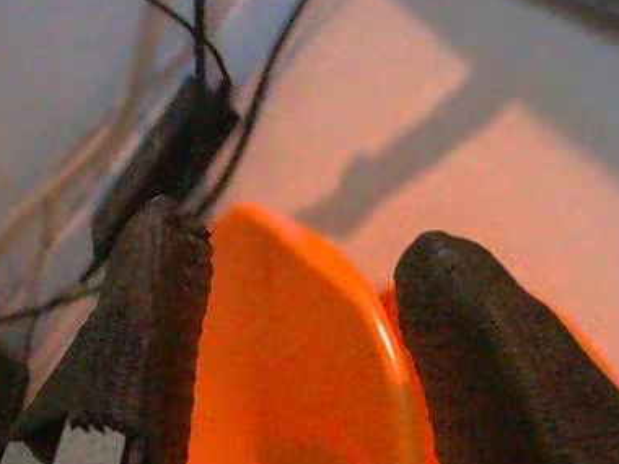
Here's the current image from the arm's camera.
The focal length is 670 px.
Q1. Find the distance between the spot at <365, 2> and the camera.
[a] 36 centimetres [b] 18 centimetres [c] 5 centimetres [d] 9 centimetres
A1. [a] 36 centimetres

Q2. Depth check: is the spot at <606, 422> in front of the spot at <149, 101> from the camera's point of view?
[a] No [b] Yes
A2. [b] Yes

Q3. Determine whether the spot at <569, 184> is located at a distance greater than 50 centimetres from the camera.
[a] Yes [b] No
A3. [b] No

